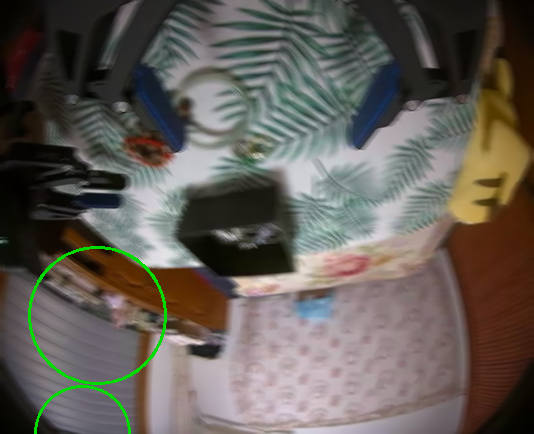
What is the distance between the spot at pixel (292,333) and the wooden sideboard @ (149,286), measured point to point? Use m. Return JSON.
{"estimate_m": 1.41}
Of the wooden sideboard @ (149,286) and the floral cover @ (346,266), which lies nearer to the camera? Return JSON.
{"estimate": "floral cover"}
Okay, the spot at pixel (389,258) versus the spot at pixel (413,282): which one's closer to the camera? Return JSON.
{"estimate": "spot at pixel (389,258)"}
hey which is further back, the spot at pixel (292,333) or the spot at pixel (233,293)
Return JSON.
{"estimate": "spot at pixel (292,333)"}
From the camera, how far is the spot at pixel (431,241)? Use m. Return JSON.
{"estimate_m": 0.79}
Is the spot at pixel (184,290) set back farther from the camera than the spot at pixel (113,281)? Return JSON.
{"estimate": true}
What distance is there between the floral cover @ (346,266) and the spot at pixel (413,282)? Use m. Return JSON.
{"estimate_m": 1.21}
